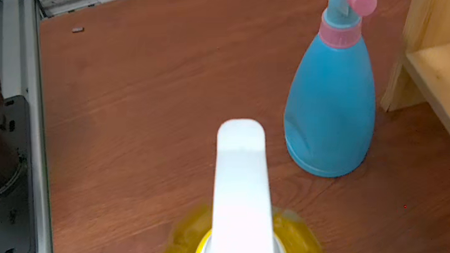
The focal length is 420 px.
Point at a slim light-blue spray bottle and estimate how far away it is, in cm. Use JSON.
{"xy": [329, 102], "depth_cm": 34.4}
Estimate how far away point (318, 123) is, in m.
0.360
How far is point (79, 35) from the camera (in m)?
0.562
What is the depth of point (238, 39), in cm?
53.5
